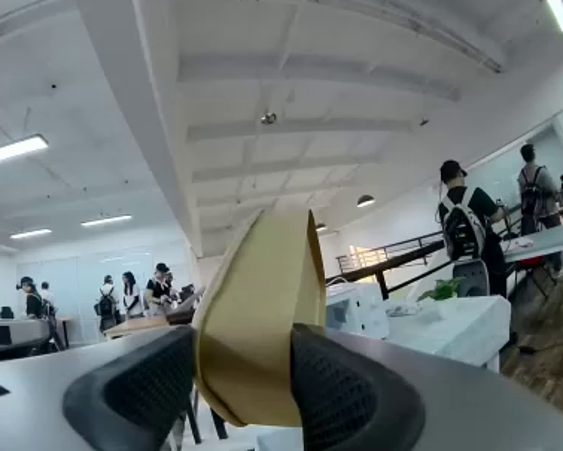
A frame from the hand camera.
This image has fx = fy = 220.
What depth would a depth sensor at the camera report for point (338, 115)? Round it. Write numbers in words.
Fourteen feet.
Can you tell how far point (256, 37) is from the camera? Round it. Write numbers in words.
Seven feet.
hey which is further back, point (367, 85) or point (303, 143)
Point (303, 143).
From where this photo was taken, how far away is point (106, 177)? Round it. Write numbers in words.
Thirteen feet.
